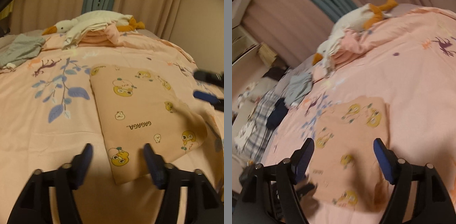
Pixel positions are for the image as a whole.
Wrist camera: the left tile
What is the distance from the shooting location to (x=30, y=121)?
0.14 m

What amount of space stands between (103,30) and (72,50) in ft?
0.55

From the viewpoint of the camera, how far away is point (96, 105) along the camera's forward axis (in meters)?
0.18

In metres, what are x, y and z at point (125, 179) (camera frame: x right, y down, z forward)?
(0.015, 0.077, 0.103)

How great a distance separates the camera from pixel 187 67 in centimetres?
47.7

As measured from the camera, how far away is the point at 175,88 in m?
0.27

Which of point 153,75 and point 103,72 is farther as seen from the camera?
point 153,75

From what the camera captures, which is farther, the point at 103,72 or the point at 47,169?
the point at 103,72

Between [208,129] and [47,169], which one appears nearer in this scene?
[47,169]

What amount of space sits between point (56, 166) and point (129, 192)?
94mm

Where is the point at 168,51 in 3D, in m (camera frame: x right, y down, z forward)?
(0.358, -0.401, 0.536)

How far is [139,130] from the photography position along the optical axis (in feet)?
0.45

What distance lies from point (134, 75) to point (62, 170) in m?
0.21

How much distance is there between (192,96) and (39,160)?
40.3 cm

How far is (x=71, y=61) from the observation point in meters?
0.31

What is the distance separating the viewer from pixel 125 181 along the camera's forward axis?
0.10 metres

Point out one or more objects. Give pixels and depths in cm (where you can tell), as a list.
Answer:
- grey garment (22, 49)
- pink duck-print garment (142, 112): 15.2 cm
- bedspread (33, 120): 14.4 cm

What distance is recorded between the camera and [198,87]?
333 mm
